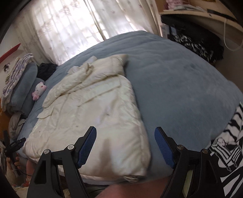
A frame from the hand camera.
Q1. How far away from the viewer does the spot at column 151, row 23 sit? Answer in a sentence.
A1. From the viewpoint of this photo, the spot at column 151, row 23 is 1.2 m away.

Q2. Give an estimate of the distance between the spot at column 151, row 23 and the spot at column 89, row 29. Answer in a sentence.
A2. From the spot at column 151, row 23 to the spot at column 89, row 29 it is 1.1 m.

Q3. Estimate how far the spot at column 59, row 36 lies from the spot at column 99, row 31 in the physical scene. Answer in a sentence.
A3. The direct distance between the spot at column 99, row 31 and the spot at column 59, row 36 works out to 0.8 m.

